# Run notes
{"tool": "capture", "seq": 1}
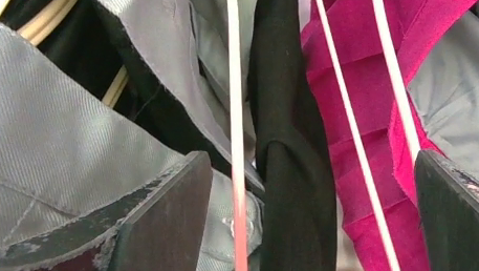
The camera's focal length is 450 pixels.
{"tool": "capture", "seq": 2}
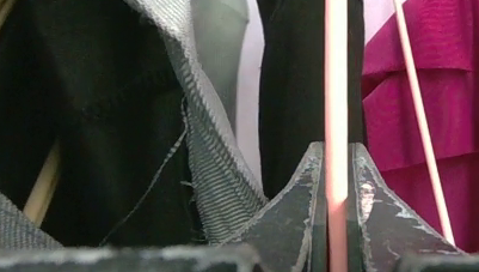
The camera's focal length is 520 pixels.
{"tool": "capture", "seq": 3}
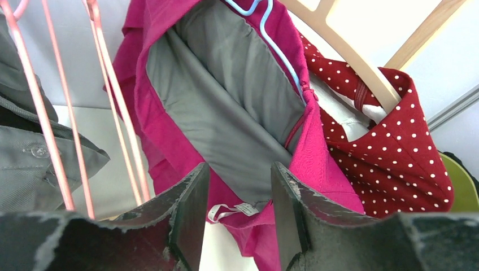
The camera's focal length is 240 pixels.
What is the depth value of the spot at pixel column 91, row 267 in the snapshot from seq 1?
The distance between the lens and the spot at pixel column 91, row 267 in the snapshot from seq 1 is 8cm.
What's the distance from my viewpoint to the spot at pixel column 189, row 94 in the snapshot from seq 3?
Measured from the camera, the spot at pixel column 189, row 94 in the snapshot from seq 3 is 32cm away.
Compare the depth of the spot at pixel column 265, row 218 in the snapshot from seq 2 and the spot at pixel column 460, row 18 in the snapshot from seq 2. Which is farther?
Looking at the spot at pixel column 265, row 218 in the snapshot from seq 2 and the spot at pixel column 460, row 18 in the snapshot from seq 2, the one further back is the spot at pixel column 460, row 18 in the snapshot from seq 2.
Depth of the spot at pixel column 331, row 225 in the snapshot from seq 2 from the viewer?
In camera coordinates, the spot at pixel column 331, row 225 in the snapshot from seq 2 has a depth of 9cm.
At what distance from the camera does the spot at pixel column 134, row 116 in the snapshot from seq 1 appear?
The camera's distance to the spot at pixel column 134, row 116 in the snapshot from seq 1 comes out to 26cm.
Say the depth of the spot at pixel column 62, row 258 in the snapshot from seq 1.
The scene depth at the spot at pixel column 62, row 258 in the snapshot from seq 1 is 7cm.
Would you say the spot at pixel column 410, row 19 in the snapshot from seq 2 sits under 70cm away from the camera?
yes
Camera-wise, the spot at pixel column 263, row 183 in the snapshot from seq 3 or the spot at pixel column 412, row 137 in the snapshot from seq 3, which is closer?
Between the spot at pixel column 263, row 183 in the snapshot from seq 3 and the spot at pixel column 412, row 137 in the snapshot from seq 3, the one that comes first in depth is the spot at pixel column 412, row 137 in the snapshot from seq 3.
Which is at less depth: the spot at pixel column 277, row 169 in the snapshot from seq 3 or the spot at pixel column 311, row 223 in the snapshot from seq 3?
Of the spot at pixel column 277, row 169 in the snapshot from seq 3 and the spot at pixel column 311, row 223 in the snapshot from seq 3, the one in front from the camera's view is the spot at pixel column 311, row 223 in the snapshot from seq 3.
